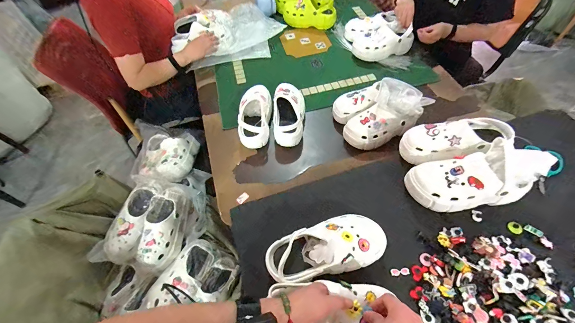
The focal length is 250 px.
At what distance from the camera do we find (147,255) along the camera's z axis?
0.776 m

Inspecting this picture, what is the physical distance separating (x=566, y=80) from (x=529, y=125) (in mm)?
1753

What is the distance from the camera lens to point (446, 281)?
51.4 cm

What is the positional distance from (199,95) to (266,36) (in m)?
0.400

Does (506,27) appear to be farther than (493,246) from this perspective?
Yes

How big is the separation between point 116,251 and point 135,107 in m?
0.586

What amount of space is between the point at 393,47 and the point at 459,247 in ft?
2.678

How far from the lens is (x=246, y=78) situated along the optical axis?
1062 mm

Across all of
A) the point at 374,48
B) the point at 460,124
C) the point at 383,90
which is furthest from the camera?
the point at 374,48

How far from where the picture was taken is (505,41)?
3.898 ft

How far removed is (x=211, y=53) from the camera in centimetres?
105.2

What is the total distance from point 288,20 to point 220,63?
15.28 inches

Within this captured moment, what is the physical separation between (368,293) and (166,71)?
1.040 m

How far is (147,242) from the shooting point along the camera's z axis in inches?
30.78

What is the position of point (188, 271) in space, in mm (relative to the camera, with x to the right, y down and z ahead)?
(-301, 336, 775)

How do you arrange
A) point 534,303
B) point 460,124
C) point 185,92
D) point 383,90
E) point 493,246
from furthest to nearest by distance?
point 185,92, point 383,90, point 460,124, point 493,246, point 534,303

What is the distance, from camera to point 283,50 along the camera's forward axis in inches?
45.00

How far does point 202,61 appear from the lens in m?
1.066

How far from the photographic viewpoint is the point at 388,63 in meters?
1.070

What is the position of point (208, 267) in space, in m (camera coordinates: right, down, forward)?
(-0.252, 0.337, 0.810)

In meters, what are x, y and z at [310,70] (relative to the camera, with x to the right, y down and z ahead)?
(0.103, -0.403, 1.119)

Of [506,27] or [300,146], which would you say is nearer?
[300,146]
